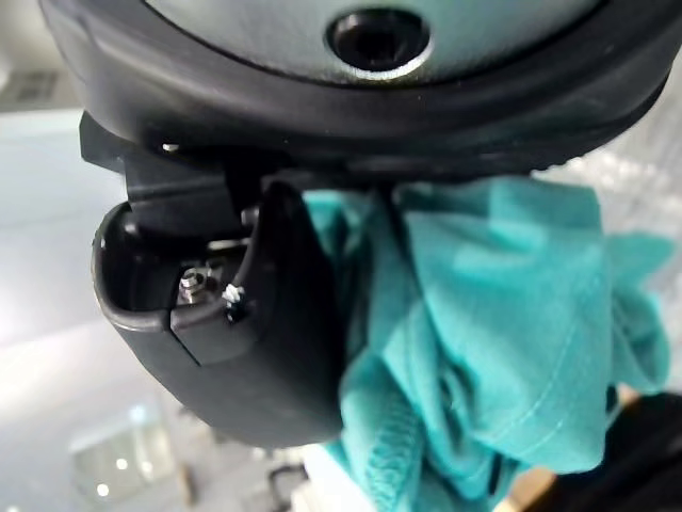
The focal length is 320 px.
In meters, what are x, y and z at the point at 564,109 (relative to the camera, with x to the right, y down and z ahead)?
(0.034, -0.024, 0.051)

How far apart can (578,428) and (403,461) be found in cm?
3.9

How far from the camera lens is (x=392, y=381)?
0.07 metres

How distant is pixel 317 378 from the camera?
0.07 metres

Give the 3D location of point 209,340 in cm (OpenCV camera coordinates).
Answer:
(-2.5, 1.4, 5.8)

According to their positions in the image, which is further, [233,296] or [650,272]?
[650,272]

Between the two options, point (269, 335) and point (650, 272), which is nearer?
point (269, 335)

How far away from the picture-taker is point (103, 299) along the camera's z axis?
0.201 feet

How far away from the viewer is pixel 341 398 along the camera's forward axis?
2.94 inches

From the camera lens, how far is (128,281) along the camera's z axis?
0.209 feet

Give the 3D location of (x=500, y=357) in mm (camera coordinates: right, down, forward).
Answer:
(32, 20, 68)

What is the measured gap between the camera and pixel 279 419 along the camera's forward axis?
75mm

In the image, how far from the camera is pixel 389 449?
0.07 metres

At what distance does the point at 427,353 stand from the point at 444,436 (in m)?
0.02

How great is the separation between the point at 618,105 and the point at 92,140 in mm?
96

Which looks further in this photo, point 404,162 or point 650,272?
point 650,272

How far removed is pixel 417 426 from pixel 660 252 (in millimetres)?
94

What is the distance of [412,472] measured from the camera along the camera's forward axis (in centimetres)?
7.2

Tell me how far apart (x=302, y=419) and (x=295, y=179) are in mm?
56

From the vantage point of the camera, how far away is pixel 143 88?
47mm
